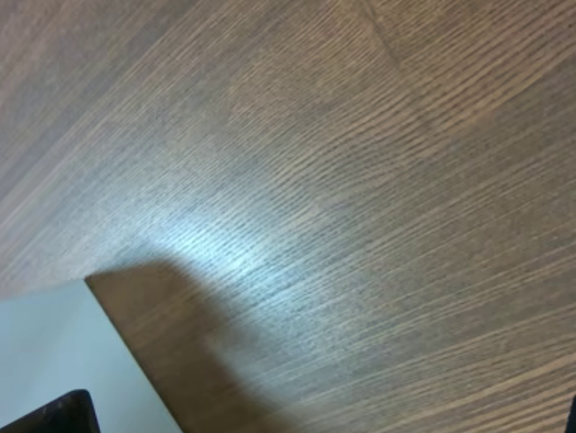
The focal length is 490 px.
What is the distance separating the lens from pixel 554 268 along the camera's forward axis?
0.716 feet

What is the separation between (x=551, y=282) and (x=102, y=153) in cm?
29.1

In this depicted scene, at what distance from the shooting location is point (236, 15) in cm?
28.7

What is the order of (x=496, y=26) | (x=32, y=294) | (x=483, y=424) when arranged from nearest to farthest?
1. (x=496, y=26)
2. (x=483, y=424)
3. (x=32, y=294)

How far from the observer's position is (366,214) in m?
0.261

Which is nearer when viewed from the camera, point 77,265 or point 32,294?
point 32,294

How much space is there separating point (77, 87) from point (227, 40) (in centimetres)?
12.5

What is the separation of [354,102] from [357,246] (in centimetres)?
7.7

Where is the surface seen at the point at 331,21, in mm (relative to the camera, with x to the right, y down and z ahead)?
(24, -102, 260)

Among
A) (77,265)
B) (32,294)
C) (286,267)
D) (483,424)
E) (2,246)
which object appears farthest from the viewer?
(2,246)

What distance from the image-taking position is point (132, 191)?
0.341 meters

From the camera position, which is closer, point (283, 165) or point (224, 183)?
point (283, 165)

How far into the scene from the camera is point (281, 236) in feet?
0.946

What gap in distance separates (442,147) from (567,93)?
6.1cm

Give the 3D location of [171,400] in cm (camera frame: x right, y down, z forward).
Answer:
(-8.0, 12.8, 34.6)

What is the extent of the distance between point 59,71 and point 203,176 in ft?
0.450

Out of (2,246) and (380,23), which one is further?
(2,246)

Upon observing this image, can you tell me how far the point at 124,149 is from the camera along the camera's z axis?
1.113 ft

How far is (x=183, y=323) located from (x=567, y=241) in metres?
0.238

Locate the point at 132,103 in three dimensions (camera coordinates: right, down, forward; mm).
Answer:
(-99, -72, 332)

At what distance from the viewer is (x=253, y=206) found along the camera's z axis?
0.296m

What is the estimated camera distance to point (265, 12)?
0.278m

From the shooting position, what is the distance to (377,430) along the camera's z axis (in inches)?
10.72
